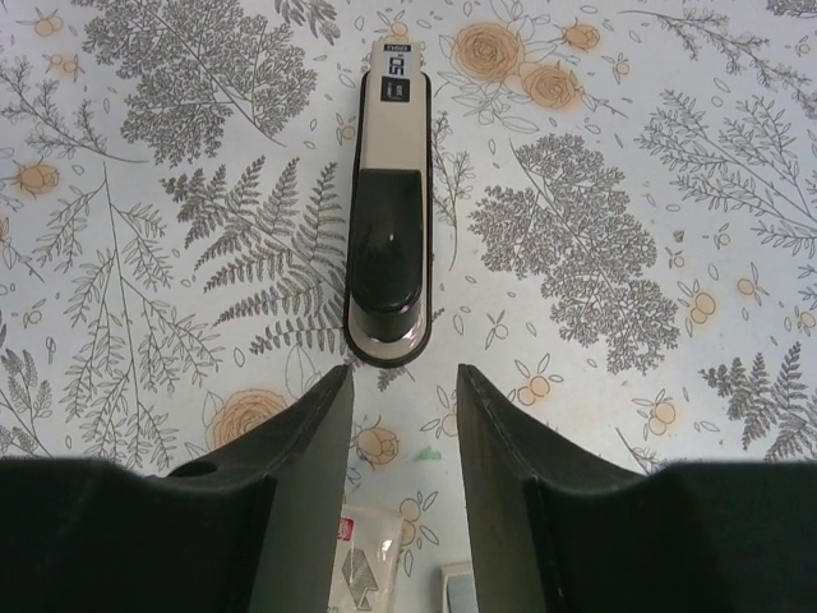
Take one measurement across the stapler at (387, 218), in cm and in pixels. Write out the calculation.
True size ≈ 15.2 cm
Edge pixels: (386, 367), (390, 44)
Size in the image = √((390 - 386)² + (367 - 44)²) = 323 px
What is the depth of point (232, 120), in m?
0.266
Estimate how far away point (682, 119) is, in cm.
27.3
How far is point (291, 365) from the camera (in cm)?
23.7
